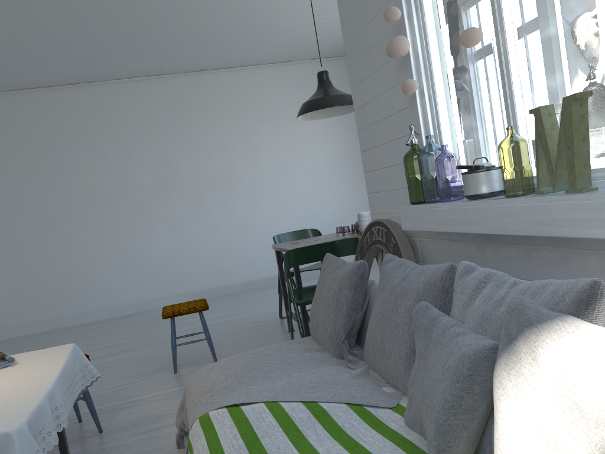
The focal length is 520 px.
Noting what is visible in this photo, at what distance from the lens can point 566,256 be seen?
1922 millimetres

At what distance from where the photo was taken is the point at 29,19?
5.49 meters

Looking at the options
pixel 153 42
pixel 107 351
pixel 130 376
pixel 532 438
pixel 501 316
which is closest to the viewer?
pixel 532 438

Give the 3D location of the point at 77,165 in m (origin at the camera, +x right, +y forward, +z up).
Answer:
(-3.50, 8.14, 1.10)

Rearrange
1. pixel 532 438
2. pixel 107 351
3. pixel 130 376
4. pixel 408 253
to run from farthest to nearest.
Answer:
pixel 107 351 → pixel 130 376 → pixel 408 253 → pixel 532 438

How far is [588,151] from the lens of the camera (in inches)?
65.1

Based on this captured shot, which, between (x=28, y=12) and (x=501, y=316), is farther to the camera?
(x=28, y=12)

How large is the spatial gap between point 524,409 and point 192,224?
7.78 m

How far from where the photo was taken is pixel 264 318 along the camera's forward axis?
20.9 feet

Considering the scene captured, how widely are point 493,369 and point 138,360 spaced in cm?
465

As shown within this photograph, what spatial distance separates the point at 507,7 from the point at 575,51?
42 cm

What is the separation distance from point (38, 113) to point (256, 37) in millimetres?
3574

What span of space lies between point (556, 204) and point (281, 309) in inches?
183

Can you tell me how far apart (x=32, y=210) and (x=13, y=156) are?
85cm

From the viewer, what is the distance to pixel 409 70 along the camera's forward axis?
279 cm

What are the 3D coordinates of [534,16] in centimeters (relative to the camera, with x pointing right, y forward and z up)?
(87, 196, 82)

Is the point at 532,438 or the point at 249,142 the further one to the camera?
the point at 249,142

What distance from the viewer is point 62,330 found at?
25.8ft

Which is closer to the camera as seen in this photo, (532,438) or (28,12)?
(532,438)

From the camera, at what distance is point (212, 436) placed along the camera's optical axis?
2.09 m

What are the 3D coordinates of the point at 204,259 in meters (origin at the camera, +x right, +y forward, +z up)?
(-1.62, 8.65, -0.38)

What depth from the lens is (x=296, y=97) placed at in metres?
8.94

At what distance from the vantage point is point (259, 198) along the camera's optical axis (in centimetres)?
884
